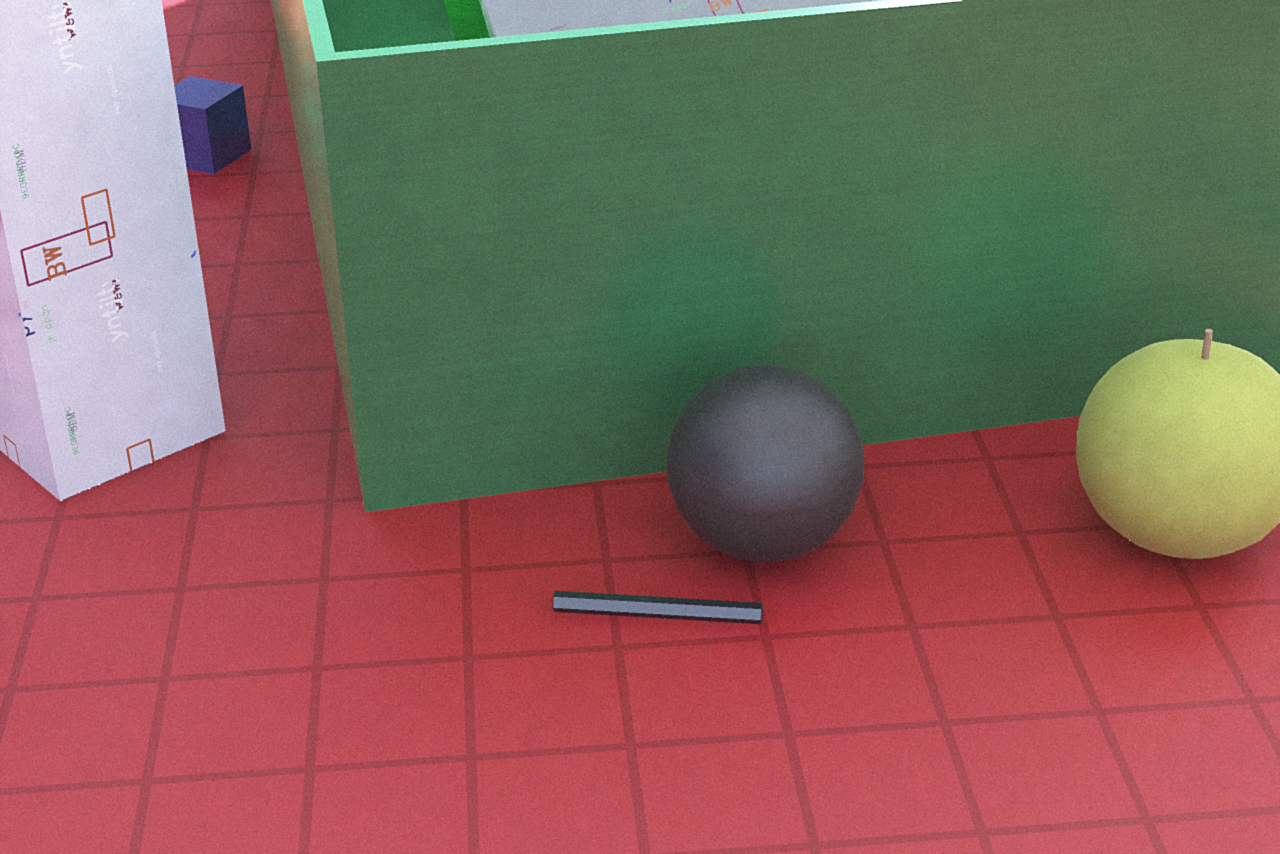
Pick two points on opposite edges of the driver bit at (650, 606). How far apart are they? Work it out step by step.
True size: about 6.9 cm
Edges: (552, 601), (762, 613)
Apparent size = sqrt((762 - 552)^2 + (613 - 601)^2) = 210 px
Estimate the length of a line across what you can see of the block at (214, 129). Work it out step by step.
True size: about 4.4 cm
Edges: (207, 79), (220, 169)
Apparent size = sqrt((220 - 207)^2 + (169 - 79)^2) = 91 px
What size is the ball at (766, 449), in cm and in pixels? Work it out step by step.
True size: about 6.5 cm
Edges: (766, 364), (766, 561)
Apparent size = 561 - 364 = 197 px
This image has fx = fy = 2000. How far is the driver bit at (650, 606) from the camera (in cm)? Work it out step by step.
Distance from the camera = focal length * true size / apparent size = 2000 * 6.9 / 210 = 65.7 cm
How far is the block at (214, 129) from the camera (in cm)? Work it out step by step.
Distance from the camera = focal length * true size / apparent size = 2000 * 4.4 / 91 = 96.7 cm
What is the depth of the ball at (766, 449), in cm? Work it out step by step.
Distance from the camera = focal length * true size / apparent size = 2000 * 6.5 / 197 = 66.0 cm
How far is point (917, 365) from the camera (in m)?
0.732
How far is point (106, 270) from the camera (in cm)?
69.7
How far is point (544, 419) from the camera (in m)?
0.709
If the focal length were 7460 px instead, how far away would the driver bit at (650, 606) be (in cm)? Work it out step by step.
Distance from the camera = focal length * true size / apparent size = 7460 * 6.9 / 210 = 245.1 cm
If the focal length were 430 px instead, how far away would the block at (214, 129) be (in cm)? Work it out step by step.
Distance from the camera = focal length * true size / apparent size = 430 * 4.4 / 91 = 20.8 cm
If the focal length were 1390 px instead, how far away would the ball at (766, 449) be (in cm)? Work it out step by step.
Distance from the camera = focal length * true size / apparent size = 1390 * 6.5 / 197 = 45.9 cm
